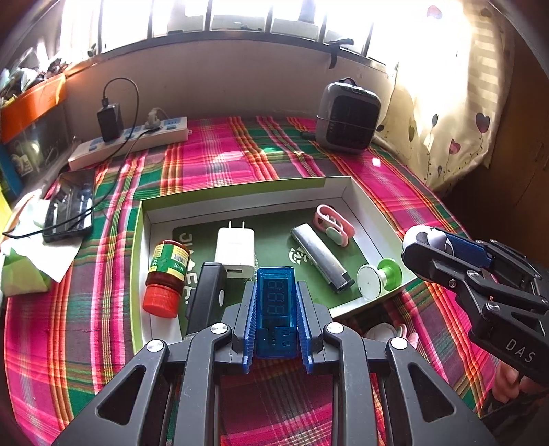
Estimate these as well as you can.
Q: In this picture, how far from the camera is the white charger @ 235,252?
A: 6.6 in
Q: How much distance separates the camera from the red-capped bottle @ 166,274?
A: 5.3 in
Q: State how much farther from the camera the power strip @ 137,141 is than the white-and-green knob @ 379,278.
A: 5.2 in
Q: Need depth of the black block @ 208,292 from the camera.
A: 5.4 in
